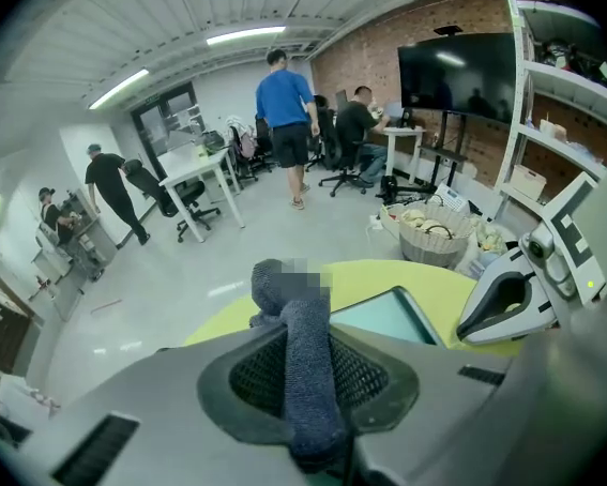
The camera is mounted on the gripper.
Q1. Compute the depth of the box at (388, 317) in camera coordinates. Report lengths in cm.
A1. 11.9

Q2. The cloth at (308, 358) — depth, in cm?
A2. 7.7

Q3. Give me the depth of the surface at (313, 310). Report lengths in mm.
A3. 88

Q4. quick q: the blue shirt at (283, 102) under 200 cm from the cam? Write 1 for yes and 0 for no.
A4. 1

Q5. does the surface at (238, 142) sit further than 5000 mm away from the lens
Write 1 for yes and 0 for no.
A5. 0

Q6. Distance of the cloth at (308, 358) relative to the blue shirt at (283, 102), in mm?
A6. 1788

